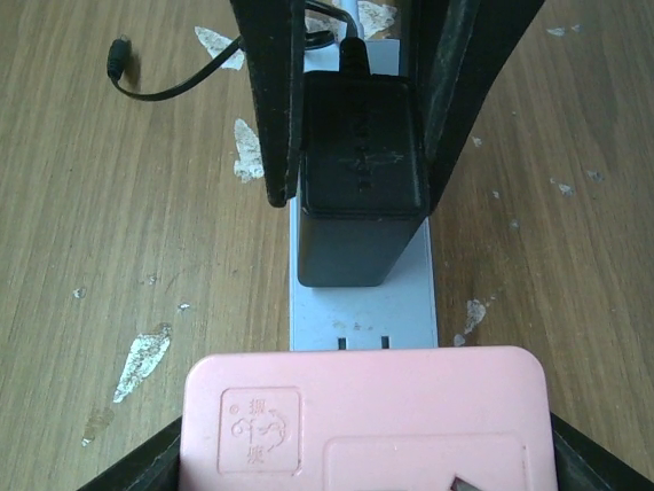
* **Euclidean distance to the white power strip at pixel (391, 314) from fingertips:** 4.0 cm
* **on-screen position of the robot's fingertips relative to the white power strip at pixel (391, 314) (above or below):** below
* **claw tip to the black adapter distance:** 4.9 cm
